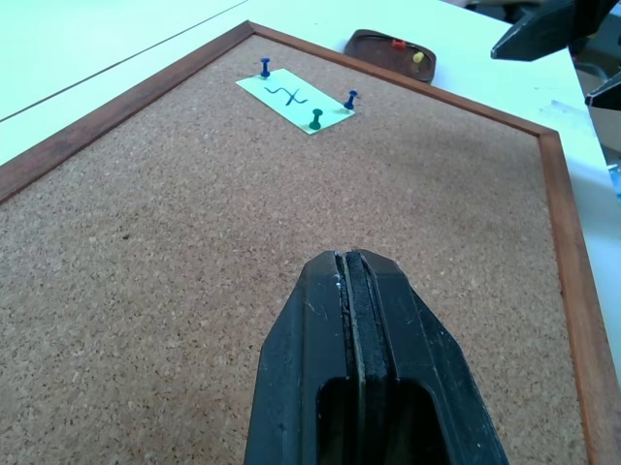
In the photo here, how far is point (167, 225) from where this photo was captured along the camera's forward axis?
0.176m

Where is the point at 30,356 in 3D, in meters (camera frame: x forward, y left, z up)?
(0.127, 0.094, -0.041)

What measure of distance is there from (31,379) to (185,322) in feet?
0.167

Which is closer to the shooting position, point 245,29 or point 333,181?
point 333,181

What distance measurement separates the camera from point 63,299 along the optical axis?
0.467ft

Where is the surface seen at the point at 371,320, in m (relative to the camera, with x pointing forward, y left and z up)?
(0.067, -0.011, -0.015)

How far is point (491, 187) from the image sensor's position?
0.254 metres

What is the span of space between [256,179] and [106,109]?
0.332 feet

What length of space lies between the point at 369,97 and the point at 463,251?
0.157 m

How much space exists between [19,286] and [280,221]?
110mm

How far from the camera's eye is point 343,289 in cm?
7.3

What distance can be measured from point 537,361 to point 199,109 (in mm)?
232

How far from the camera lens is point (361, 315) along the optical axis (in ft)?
0.222

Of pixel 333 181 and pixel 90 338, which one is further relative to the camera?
pixel 333 181

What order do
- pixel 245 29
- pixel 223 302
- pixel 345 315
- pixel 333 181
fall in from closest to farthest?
pixel 345 315 → pixel 223 302 → pixel 333 181 → pixel 245 29

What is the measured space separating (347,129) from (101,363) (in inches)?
7.97

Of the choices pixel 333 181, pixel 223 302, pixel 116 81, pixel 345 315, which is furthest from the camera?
pixel 116 81

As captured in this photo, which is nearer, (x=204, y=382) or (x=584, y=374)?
(x=204, y=382)

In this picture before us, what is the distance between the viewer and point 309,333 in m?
0.064

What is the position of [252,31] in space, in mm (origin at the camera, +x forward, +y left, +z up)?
(341, 52, 184)

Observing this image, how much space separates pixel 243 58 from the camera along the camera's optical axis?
30.3 cm

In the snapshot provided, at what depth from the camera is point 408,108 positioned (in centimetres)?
30.3

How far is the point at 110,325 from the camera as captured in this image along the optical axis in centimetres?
14.0
